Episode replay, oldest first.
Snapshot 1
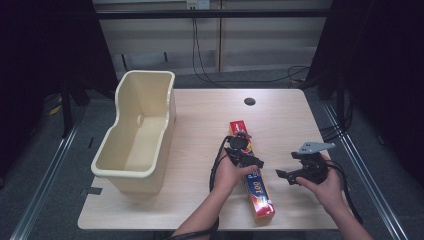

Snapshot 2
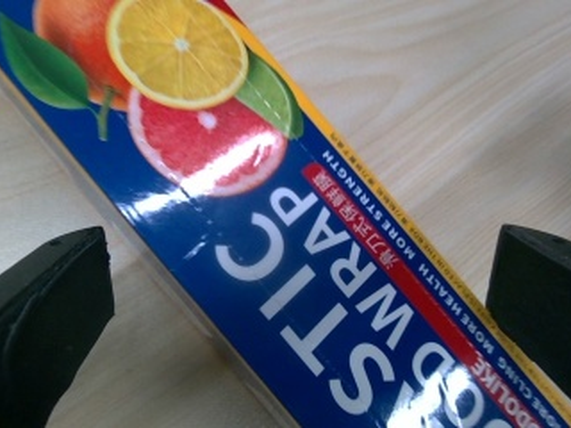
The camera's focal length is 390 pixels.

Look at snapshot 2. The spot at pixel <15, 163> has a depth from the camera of 0.11m.
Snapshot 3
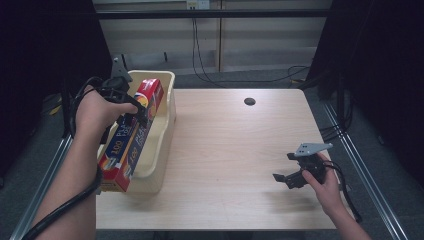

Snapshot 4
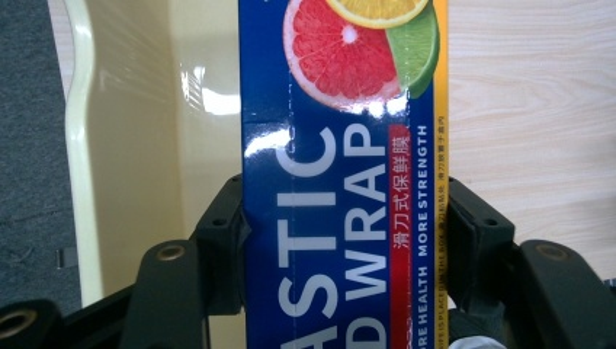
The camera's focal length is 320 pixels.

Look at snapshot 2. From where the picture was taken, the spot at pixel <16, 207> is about 0.11m away.
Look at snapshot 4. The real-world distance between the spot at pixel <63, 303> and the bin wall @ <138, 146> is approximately 1.08m.
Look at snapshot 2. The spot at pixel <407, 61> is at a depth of 0.18m.
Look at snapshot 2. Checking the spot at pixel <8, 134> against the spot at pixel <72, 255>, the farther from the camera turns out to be the spot at pixel <8, 134>.
